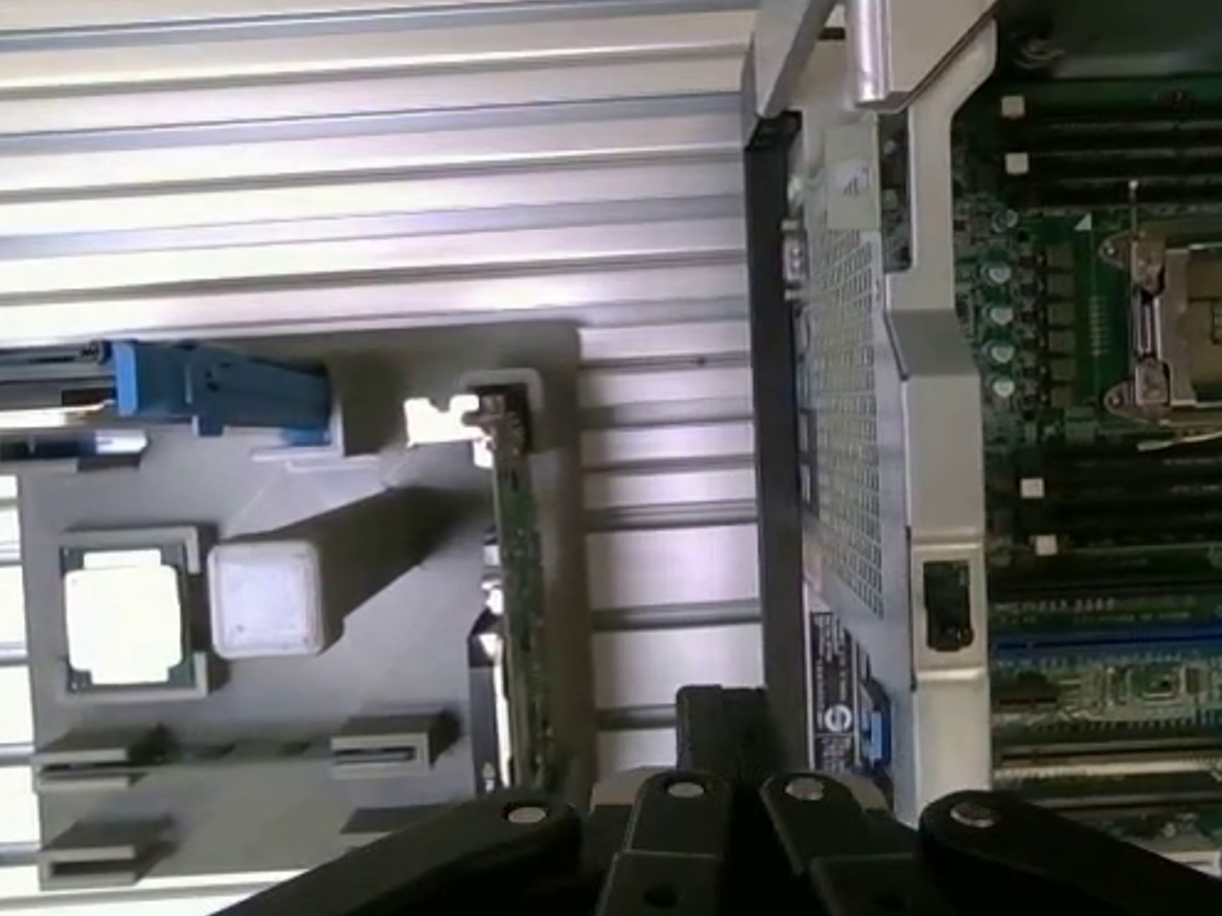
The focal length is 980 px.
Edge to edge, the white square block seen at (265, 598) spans three centimetres.
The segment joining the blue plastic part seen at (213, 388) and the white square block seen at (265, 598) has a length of six centimetres.
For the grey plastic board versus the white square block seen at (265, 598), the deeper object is the grey plastic board.
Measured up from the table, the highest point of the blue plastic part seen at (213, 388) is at seventeen centimetres.
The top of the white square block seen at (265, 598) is fourteen centimetres above the table.
